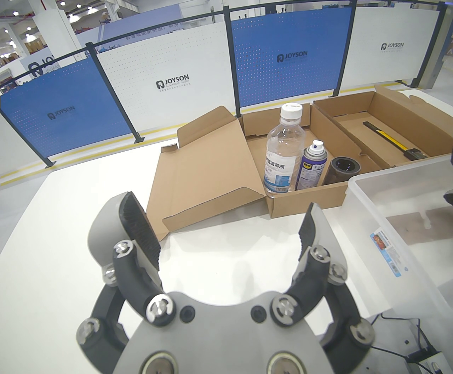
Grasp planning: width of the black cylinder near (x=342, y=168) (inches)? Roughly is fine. ~2 inches
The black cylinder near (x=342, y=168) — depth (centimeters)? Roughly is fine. ~32 centimeters
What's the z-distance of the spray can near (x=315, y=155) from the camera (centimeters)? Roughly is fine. ~29 centimeters
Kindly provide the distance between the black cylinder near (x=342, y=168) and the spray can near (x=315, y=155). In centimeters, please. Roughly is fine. ~7 centimeters
